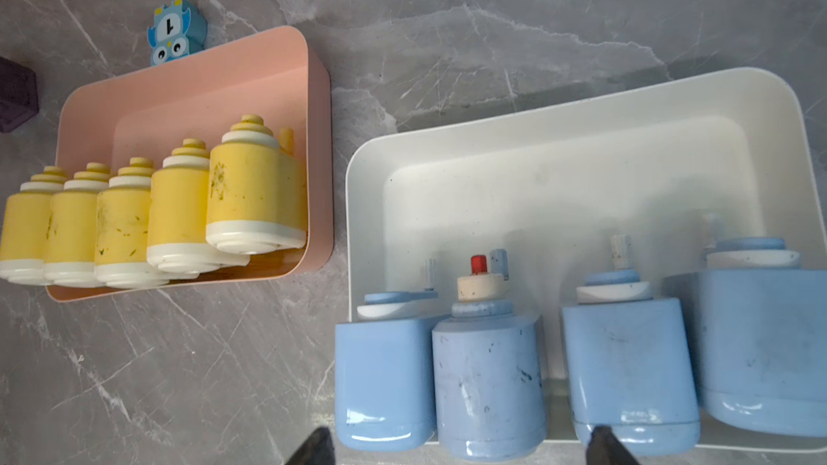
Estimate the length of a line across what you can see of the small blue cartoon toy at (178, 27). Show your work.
True span ≈ 5.8 cm
Opposite edges: (148, 38), (204, 19)
Apparent span = √((204 - 148)² + (38 - 19)²) = 59 px
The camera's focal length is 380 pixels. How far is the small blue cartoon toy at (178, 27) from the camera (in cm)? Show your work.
Depth = focal length × true span / apparent span = 380 × 5.8 / 59 = 37.4 cm
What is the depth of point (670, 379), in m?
0.165
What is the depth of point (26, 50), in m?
0.453
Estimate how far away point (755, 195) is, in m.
0.235
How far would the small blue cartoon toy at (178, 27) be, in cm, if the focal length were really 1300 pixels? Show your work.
Depth = focal length × true span / apparent span = 1300 × 5.8 / 59 = 127.8 cm
